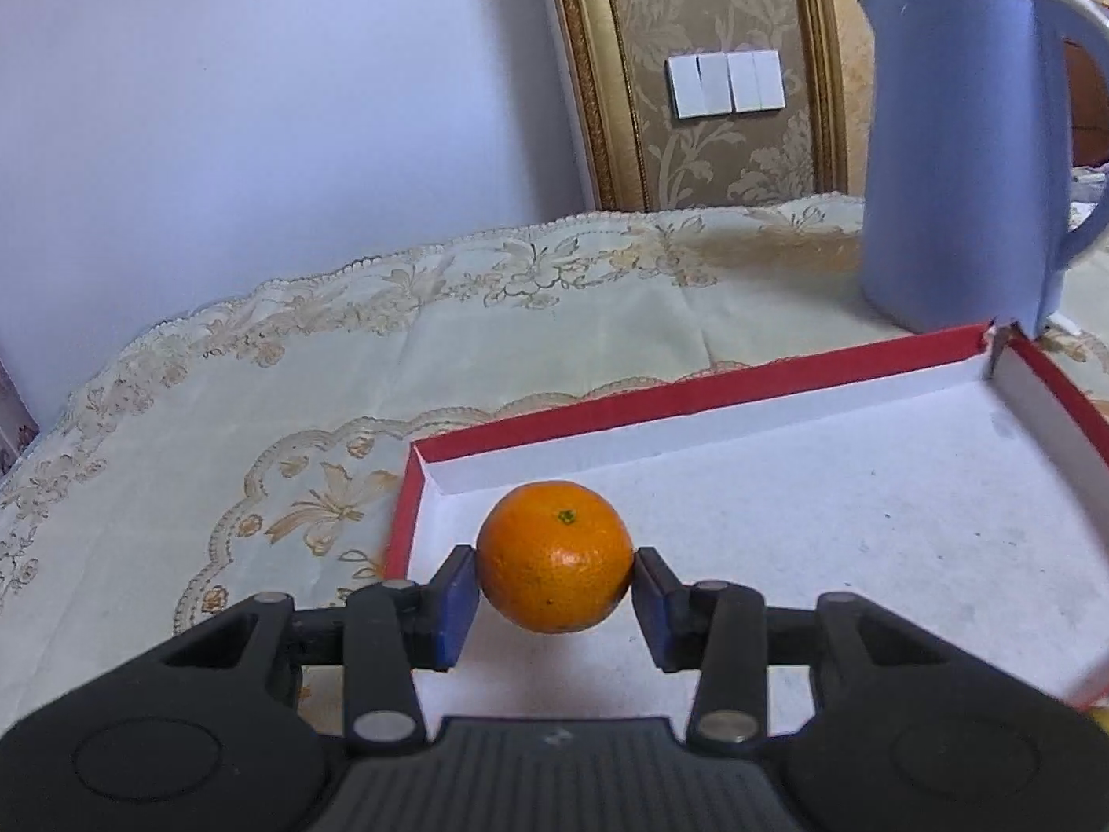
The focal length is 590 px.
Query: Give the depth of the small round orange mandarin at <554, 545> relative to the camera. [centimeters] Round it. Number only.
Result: 13
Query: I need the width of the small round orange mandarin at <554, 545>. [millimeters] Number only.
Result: 38
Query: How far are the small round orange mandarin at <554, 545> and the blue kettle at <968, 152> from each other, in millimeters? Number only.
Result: 308
